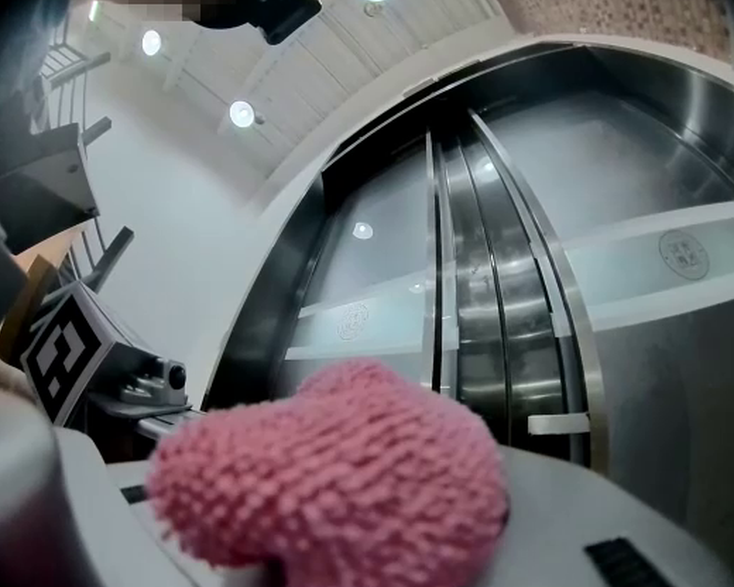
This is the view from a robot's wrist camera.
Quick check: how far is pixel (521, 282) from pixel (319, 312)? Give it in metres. 0.696 m
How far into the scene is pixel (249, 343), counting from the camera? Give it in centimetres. 83.7 cm
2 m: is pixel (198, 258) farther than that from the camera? yep
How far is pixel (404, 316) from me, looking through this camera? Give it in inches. 21.8 in
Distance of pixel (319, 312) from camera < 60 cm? nope
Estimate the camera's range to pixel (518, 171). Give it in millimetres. 440 mm
